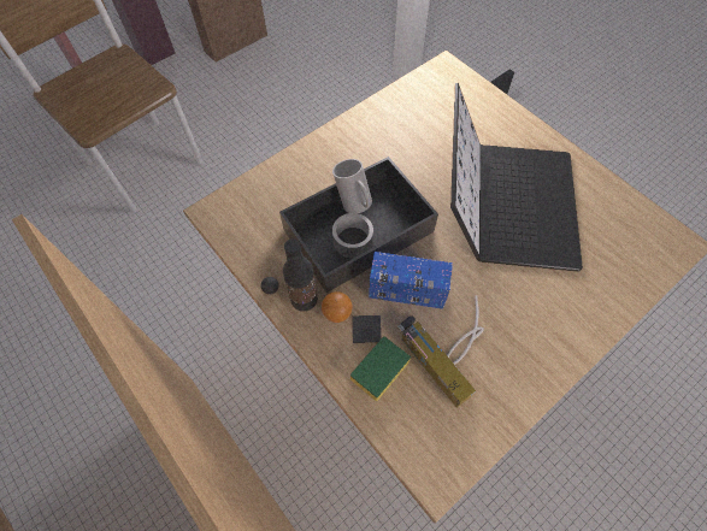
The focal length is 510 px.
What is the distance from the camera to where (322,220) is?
1223 mm

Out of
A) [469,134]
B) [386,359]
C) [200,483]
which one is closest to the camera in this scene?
[200,483]

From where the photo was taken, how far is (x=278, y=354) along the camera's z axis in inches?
78.44

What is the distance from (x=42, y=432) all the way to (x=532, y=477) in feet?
5.814

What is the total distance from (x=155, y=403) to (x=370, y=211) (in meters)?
0.637

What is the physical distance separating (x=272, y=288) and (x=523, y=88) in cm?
215.0

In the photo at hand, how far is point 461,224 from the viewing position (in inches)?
41.06

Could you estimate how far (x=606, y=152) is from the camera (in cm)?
246.8

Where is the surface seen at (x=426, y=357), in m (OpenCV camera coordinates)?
(0.148, 0.184, 1.015)

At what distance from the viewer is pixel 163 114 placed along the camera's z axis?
261.3cm

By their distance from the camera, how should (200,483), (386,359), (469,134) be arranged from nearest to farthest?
(200,483)
(386,359)
(469,134)

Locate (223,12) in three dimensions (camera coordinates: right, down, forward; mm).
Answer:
(-670, -1302, 2615)

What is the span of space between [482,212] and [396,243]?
0.240 m

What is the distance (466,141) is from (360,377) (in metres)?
0.588

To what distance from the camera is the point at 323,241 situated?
47.07 inches

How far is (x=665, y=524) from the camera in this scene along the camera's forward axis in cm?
169.4

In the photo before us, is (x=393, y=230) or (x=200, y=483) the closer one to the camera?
(x=200, y=483)

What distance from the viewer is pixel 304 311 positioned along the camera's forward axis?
1.112 meters

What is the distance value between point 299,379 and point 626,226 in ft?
4.104

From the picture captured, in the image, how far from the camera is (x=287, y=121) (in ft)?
8.483

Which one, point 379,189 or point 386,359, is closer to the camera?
point 386,359

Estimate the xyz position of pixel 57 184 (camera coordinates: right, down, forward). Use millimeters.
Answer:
(-1401, -381, 2404)

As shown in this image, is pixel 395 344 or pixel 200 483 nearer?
pixel 200 483
